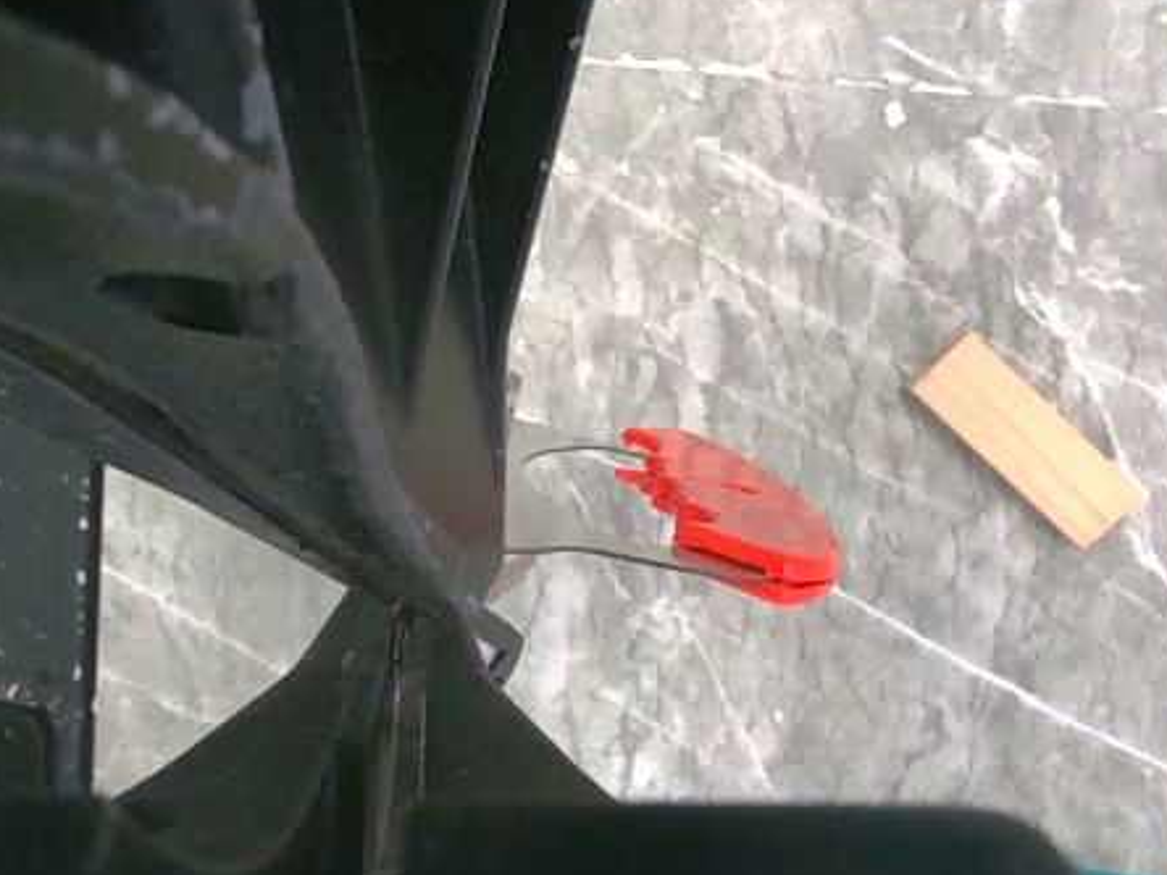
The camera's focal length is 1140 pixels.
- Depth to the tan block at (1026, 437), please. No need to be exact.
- about 35 centimeters
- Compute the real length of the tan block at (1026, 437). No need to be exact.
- about 8 centimeters
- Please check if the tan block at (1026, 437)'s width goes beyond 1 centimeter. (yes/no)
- yes
